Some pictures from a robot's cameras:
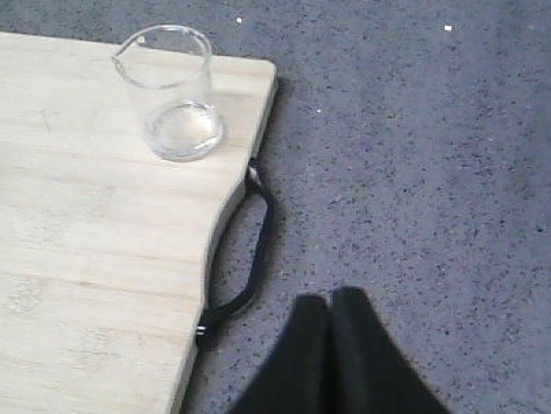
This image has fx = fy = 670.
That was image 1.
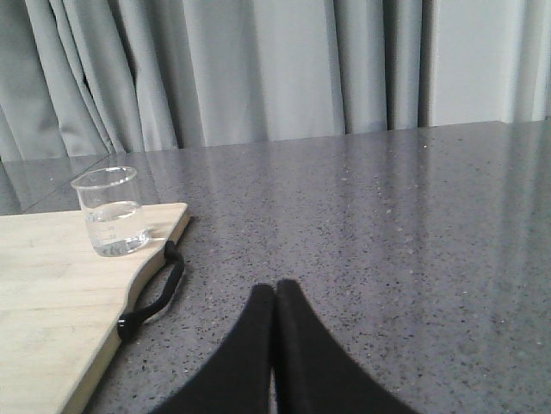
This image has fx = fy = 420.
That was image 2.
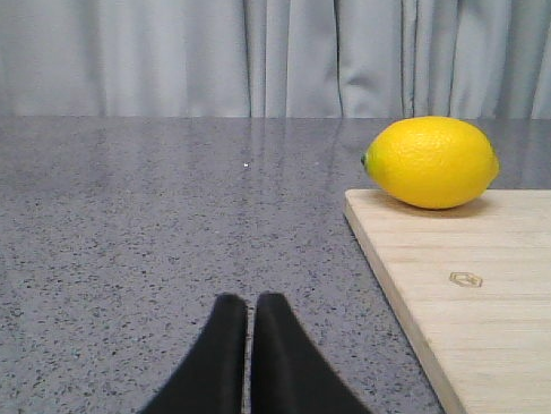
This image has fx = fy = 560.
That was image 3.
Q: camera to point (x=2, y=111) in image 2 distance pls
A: 73.1cm
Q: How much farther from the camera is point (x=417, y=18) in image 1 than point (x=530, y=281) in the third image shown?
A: 16.8cm
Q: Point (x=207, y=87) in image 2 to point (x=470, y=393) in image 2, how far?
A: 60.9cm
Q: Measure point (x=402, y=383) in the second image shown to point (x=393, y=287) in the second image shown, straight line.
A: 8.6cm
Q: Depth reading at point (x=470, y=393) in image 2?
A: 20.4cm
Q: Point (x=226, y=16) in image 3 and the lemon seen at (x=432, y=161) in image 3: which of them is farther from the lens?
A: point (x=226, y=16) in image 3
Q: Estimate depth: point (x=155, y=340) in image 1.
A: 31.5cm
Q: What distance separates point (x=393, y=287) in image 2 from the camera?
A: 29.2cm
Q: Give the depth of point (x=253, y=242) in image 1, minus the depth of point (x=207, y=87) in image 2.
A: -33.9cm
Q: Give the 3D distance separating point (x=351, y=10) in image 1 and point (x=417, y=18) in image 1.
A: 5.0cm
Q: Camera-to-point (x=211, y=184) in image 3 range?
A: 49.1cm
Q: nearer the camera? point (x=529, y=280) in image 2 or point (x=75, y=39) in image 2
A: point (x=529, y=280) in image 2
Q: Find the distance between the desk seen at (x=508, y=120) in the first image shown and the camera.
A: 41.1cm
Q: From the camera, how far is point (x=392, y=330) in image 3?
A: 29.8cm
